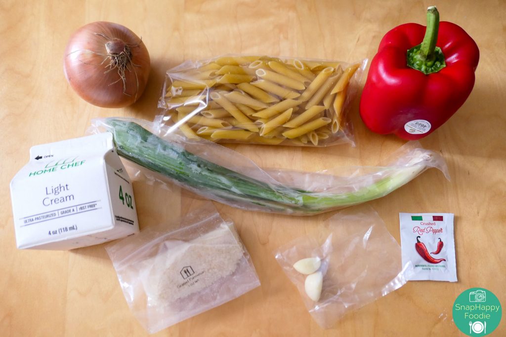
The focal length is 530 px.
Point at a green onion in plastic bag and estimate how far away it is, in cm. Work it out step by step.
Location: (251, 178)
Endpoints: (91, 130), (445, 173)
Apparent size = √((445 - 91)² + (173 - 130)²) = 357 px
Real size ≈ 31.7 cm
Distance = focal length × real size / apparent size = 530 × 31.7 / 357 = 47.1 cm
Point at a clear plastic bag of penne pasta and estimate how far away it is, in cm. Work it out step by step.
Location: (261, 100)
Endpoints: (159, 100), (351, 100)
Apparent size = 351 - 159 = 192 px
Real size ≈ 17.1 cm
Distance = focal length × real size / apparent size = 530 × 17.1 / 192 = 47.2 cm
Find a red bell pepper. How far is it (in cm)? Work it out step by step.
Location: (418, 78)
Endpoints: (375, 131), (460, 27)
Apparent size = √((460 - 375)² + (131 - 27)²) = 134 px
Real size ≈ 11.0 cm
Distance = focal length × real size / apparent size = 530 × 11.0 / 134 = 43.5 cm
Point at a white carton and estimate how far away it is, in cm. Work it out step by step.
Location: (72, 196)
Endpoints: (14, 217), (127, 175)
Apparent size = √((127 - 14)² + (217 - 175)²) = 121 px
Real size ≈ 9.1 cm
Distance = focal length × real size / apparent size = 530 × 9.1 / 121 = 39.9 cm
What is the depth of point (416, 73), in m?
0.42
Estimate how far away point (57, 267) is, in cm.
47.3
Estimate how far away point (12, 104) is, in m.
0.50
